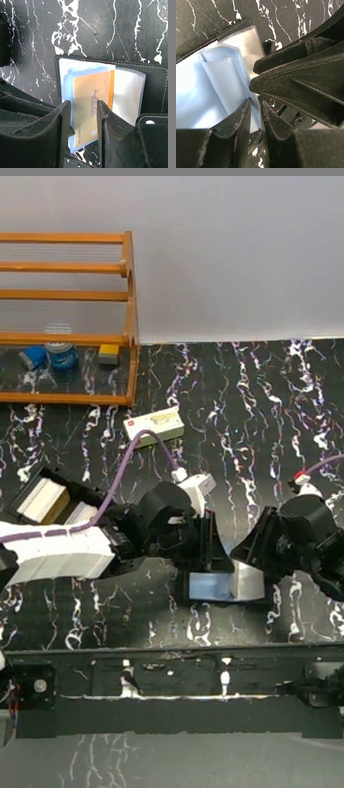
Would you say the surface at (22, 72) is behind the card holder near (155, 87), depth-wise, from the camera's view? Yes or no?

Yes

Where along the depth axis is the orange card near (92, 101), counting from the camera? Measure in millimetres.

164 millimeters

The orange card near (92, 101) is how far from the surface at (139, 53)? Measure in millimetres.

71 millimeters

How far apart are the surface at (51, 50) and the card holder near (155, 87) in real space, point to point? Measure in millimetres.

162 millimeters

From this vantage point, how far off is the surface at (77, 113)? Measure in millimetres.

157 millimeters

Which is further into the scene, the surface at (51, 50) or the surface at (32, 58)?

The surface at (32, 58)

